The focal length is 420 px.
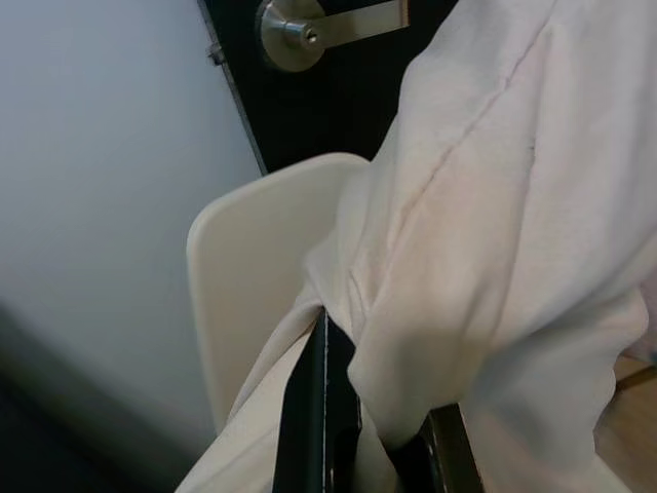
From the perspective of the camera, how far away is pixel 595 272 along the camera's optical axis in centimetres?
7.5

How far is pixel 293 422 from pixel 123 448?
3.104 feet

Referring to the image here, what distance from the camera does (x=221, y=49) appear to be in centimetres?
37.7

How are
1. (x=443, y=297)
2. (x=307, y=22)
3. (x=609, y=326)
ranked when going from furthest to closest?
(x=307, y=22), (x=609, y=326), (x=443, y=297)

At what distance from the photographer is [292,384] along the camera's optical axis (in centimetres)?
7.2

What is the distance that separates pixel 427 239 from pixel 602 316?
6.4 centimetres

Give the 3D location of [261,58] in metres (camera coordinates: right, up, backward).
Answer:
(-0.064, 0.170, -0.382)

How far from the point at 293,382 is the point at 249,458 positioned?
0.028m

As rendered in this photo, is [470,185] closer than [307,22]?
Yes

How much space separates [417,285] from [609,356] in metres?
0.086

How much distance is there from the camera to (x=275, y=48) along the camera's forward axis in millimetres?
378

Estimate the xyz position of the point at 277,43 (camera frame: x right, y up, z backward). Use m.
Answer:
(-0.048, 0.181, -0.376)

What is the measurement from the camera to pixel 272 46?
37.7 cm

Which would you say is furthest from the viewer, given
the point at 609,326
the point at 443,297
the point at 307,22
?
the point at 307,22

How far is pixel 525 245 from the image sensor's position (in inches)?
2.81

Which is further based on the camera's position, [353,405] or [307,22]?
[307,22]

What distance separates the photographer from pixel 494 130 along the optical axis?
78mm

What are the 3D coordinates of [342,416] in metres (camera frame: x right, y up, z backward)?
(0.002, -0.026, -0.066)

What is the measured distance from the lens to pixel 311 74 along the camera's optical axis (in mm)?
399

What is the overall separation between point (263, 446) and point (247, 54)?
367 millimetres

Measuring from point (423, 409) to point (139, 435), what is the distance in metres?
0.932

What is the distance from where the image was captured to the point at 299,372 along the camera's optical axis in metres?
0.073
